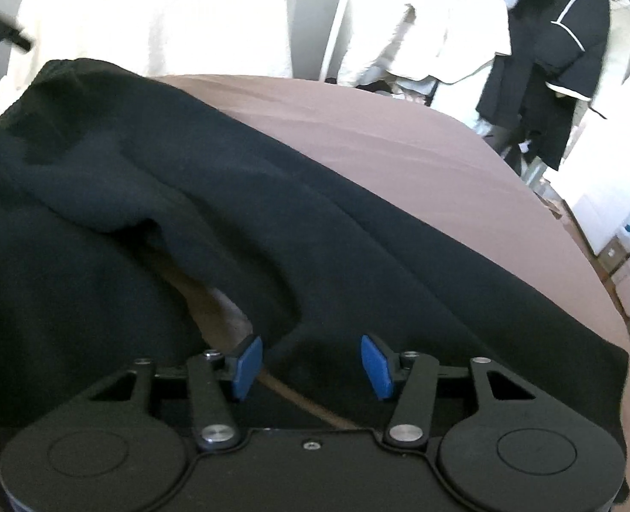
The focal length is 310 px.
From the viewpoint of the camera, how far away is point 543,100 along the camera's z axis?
1.159m

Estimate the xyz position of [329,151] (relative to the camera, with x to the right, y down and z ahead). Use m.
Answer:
(0.019, -0.137, 0.406)

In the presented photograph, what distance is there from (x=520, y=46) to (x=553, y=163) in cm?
82.7

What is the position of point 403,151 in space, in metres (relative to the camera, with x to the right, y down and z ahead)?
(0.138, -0.165, 0.472)

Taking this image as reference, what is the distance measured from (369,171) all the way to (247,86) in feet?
1.061

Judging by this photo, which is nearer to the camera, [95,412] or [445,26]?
[95,412]

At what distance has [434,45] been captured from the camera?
841 mm

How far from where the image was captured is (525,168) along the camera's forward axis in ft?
5.342

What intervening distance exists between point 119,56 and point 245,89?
539mm

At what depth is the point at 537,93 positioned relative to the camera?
3.735 ft

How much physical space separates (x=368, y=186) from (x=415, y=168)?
121mm

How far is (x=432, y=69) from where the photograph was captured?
0.929m

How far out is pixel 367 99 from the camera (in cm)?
63.4

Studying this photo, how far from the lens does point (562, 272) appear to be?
38.2 cm

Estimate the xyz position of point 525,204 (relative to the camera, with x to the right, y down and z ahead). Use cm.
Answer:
(38.9, -9.9, 49.8)

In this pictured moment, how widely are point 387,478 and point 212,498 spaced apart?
3.0cm

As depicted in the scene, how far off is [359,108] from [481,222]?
1.071ft

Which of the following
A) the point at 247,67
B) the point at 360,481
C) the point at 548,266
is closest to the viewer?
the point at 360,481

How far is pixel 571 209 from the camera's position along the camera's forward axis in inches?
91.47

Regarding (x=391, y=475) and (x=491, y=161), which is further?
(x=491, y=161)

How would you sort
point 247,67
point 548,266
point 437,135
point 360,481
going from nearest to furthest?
point 360,481 → point 548,266 → point 437,135 → point 247,67

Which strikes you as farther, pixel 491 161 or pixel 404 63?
pixel 404 63

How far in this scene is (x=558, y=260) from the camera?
0.404 metres
